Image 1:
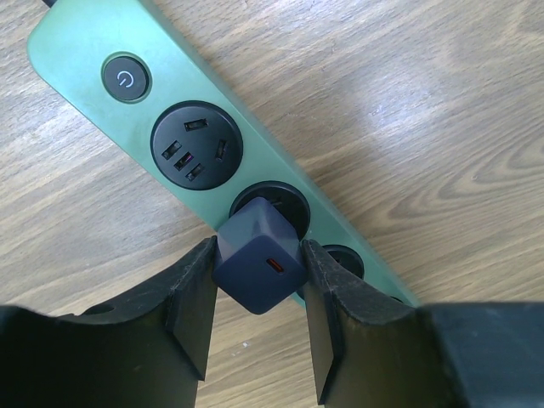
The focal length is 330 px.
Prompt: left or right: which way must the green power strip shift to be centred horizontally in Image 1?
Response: right

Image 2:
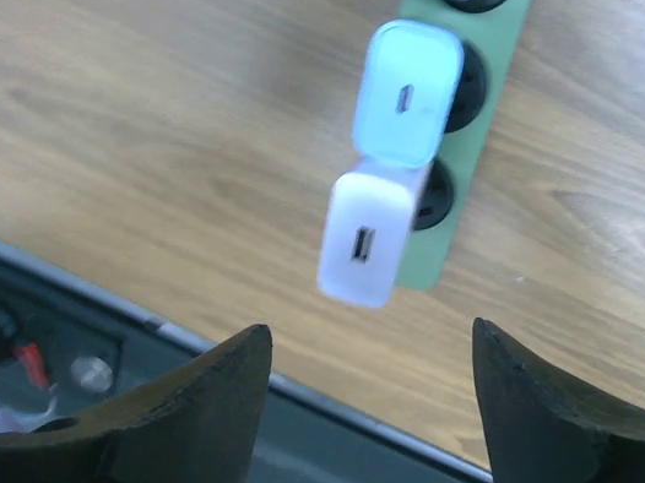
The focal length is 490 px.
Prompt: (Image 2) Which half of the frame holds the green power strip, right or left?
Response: right

